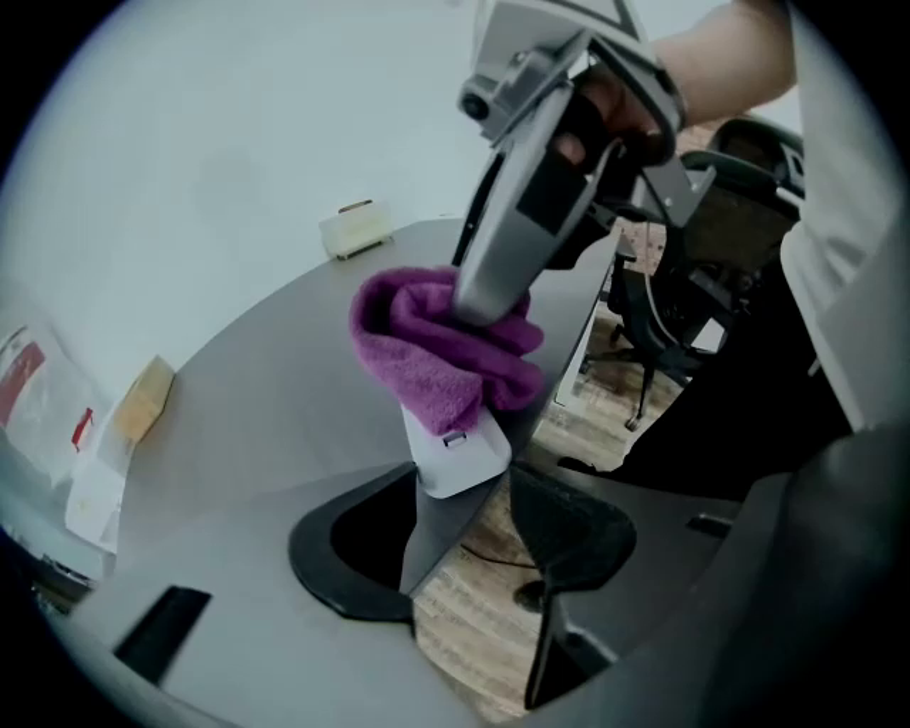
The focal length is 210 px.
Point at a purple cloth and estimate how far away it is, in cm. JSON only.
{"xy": [441, 367], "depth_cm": 10.2}
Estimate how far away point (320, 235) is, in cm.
58.5
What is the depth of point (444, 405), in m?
0.086
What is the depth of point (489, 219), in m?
0.084
